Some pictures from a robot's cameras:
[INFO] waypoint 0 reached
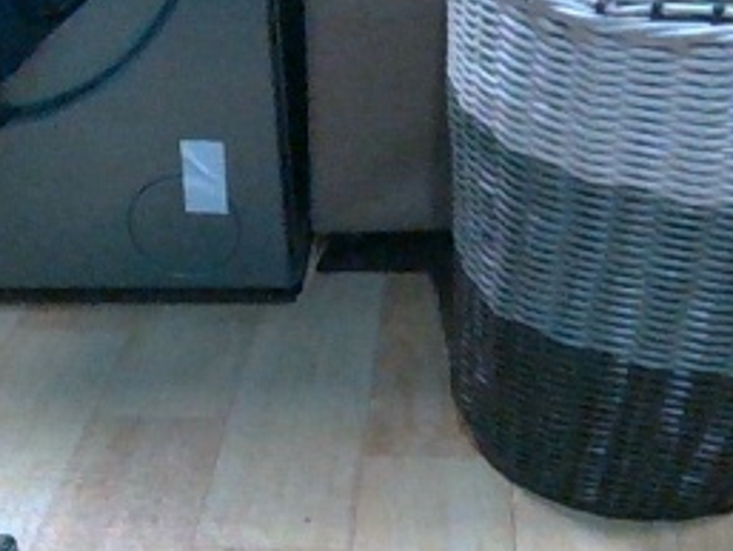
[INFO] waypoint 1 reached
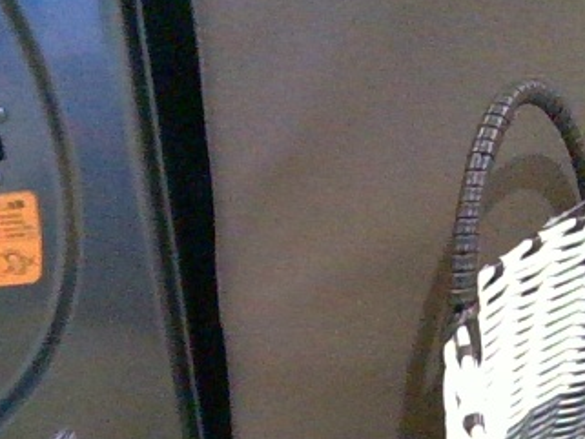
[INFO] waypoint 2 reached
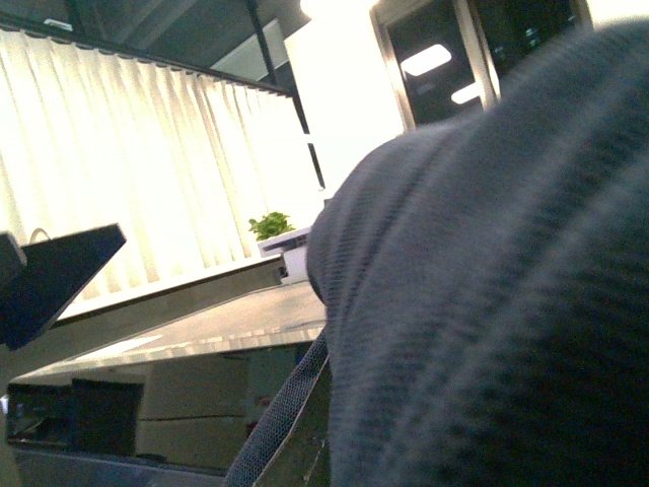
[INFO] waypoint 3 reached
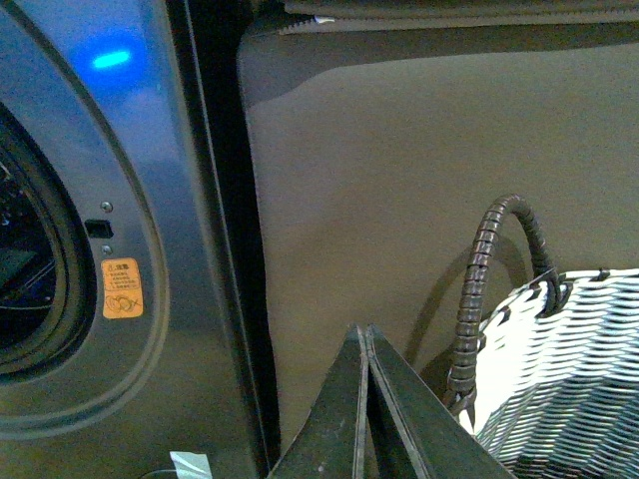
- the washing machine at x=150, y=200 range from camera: 288 millimeters
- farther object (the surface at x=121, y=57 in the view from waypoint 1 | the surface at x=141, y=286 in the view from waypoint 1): the surface at x=141, y=286 in the view from waypoint 1
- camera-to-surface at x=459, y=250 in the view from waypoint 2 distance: 66 millimeters
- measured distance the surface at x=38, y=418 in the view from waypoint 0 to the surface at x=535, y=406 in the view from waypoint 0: 453 millimeters
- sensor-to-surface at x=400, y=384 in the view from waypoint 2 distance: 64 millimeters
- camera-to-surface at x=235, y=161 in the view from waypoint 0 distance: 1056 millimeters
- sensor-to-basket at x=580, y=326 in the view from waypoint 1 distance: 348 millimeters
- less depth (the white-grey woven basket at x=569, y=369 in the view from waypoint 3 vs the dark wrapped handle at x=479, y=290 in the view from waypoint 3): the dark wrapped handle
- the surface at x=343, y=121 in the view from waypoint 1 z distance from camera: 305 millimeters
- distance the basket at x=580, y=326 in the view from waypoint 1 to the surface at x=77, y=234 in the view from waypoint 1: 252 millimeters
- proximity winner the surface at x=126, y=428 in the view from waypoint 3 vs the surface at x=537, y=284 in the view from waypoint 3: the surface at x=537, y=284 in the view from waypoint 3
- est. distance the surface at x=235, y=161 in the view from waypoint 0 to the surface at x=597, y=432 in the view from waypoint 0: 422 millimeters
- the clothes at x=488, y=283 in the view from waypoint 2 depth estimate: 59 millimeters
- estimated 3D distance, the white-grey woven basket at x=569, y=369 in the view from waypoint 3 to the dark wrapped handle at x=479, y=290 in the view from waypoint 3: 227 millimeters
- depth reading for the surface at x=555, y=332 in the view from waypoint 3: 312 millimeters
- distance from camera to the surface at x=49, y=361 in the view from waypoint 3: 399 millimeters
